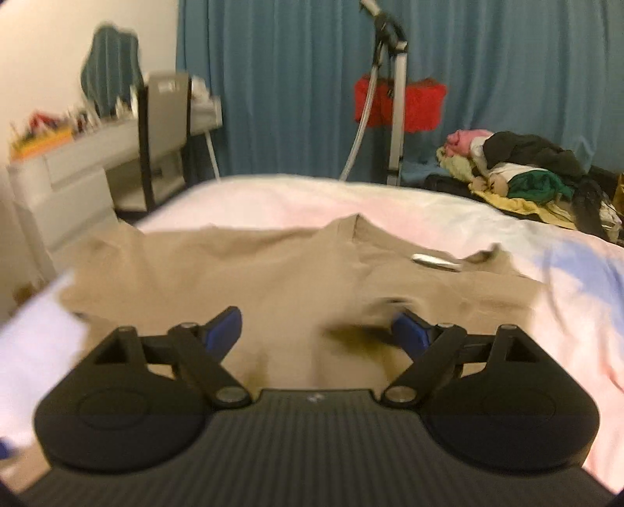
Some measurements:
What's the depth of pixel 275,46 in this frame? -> 1.43 metres
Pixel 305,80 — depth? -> 1.49 metres
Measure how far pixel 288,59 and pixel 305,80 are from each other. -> 0.17 metres
